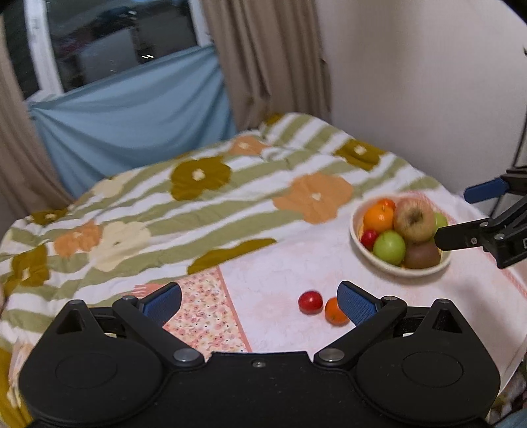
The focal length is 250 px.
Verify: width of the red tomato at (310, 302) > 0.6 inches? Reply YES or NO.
YES

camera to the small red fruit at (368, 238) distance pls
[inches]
14.1 inches

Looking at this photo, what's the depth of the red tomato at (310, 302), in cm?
31.1 centimeters

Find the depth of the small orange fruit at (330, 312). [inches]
11.5 inches

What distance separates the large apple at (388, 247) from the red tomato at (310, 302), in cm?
13.9 centimeters

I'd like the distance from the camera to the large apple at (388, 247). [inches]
12.6 inches

